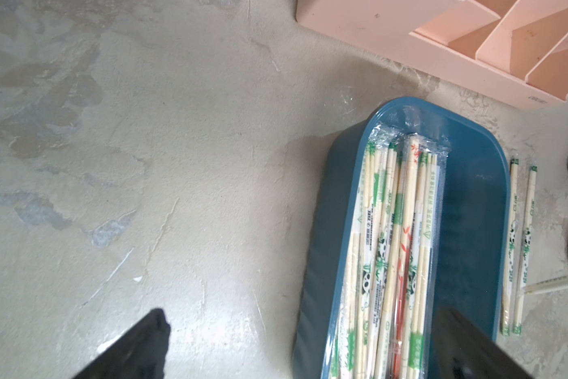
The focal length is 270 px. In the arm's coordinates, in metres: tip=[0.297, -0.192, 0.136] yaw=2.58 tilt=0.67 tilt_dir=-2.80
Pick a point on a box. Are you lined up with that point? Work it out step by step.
Box: pixel (471, 193)
Spot straight below the gripper: (236, 249)
Error right in the image: about 0.209 m
Error up in the image: about 0.034 m
Image right, in the arm's axes = (cos(yaw), sin(yaw)) = (cos(2.58), sin(2.58)) = (-0.846, 0.533)
Image up, in the arm's axes = (-sin(yaw), cos(yaw)) = (-0.533, -0.846)
Move = error right * image right + error up * image up = 0.209 * (-0.846, 0.533) + 0.034 * (-0.533, -0.846) = (-0.195, 0.083) m
New position = tip + move = (0.297, -0.192) + (-0.195, 0.083) = (0.102, -0.109) m
Distance to move = sqrt((-0.195)^2 + 0.083^2) = 0.212 m
Lined up (within 0.02 m)? 0.212 >= 0.02, so no
